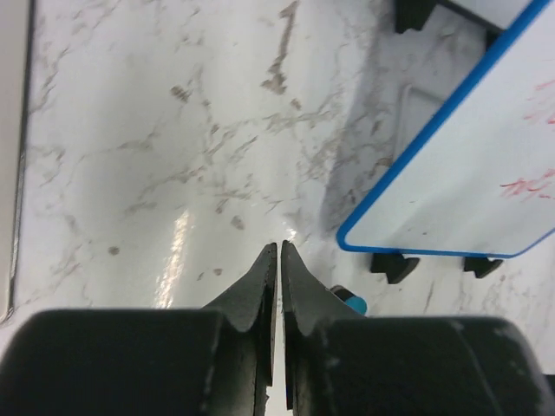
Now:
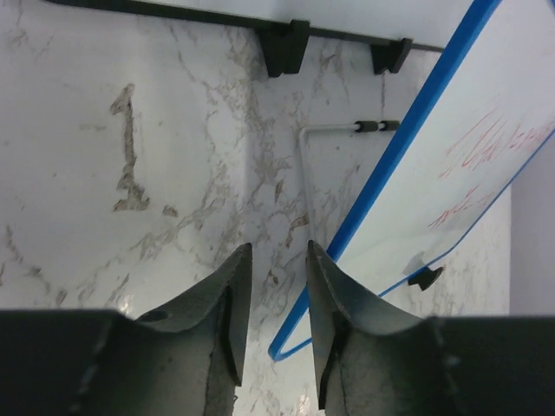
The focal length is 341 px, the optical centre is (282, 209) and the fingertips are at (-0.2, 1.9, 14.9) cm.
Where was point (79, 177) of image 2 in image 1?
[248, 51]
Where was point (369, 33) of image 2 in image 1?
[489, 19]
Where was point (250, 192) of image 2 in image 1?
[354, 118]
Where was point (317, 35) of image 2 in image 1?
[445, 6]
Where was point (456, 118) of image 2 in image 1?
out of view
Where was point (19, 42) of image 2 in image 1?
out of view
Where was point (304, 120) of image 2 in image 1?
[412, 79]
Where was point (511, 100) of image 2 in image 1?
out of view
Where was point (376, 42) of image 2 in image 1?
[492, 29]
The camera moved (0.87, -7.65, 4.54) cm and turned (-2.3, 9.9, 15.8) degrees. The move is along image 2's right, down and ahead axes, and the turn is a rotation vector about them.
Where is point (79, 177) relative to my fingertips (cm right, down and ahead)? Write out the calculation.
In image 1: (248, 51)
Lens distortion: small
With the camera's turn undone = (248, 51) rotated by (2.3, -9.9, -15.8) degrees = (139, 51)
Parallax in y = 51 - 177 = -126 px
Pixels from centre = 51 - 209 = -158 px
Depth = (focal length * move down - pixels from centre * move ahead) / parallax = (341 * (-7.65) - (-158) * 4.54) / (-126) = (-2608.65 - (-717.32)) / (-126) = -1891.33 / (-126) = 15.0 cm
Right of the camera = (x - centre x) * depth / focal length = (79 - 282) * 15.0 / 341 = -8.9 cm
Down from the camera = (y - centre y) * depth / focal length = (177 - 209) * 15.0 / 341 = -1.4 cm
From the fingertips = (right, down, depth) - fingertips = (-8.9, -1.4, 15.0) - (-0.2, 1.9, 14.9) = (-8.7, -3.3, 0.1) cm
If I closed now, would that point be between the fingertips? no
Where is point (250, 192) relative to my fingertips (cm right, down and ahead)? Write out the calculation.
In image 1: (354, 118)
Lens distortion: small
With the camera's turn undone = (354, 118) rotated by (2.3, -9.9, -15.8) degrees = (266, 97)
Parallax in y = 97 - 192 = -95 px
Pixels from centre = 97 - 209 = -112 px
Depth = (focal length * move down - pixels from centre * move ahead) / parallax = (341 * (-7.65) - (-112) * 4.54) / (-95) = (-2608.65 - (-508.48)) / (-95) = -2100.17 / (-95) = 22.1 cm
Right of the camera = (x - centre x) * depth / focal length = (250 - 282) * 22.1 / 341 = -2.1 cm
Down from the camera = (y - centre y) * depth / focal length = (192 - 209) * 22.1 / 341 = -1.1 cm
From the fingertips = (right, down, depth) - fingertips = (-2.1, -1.1, 22.1) - (-0.2, 1.9, 14.9) = (-1.9, -3.0, 7.2) cm
If I closed now, would that point be between the fingertips? no
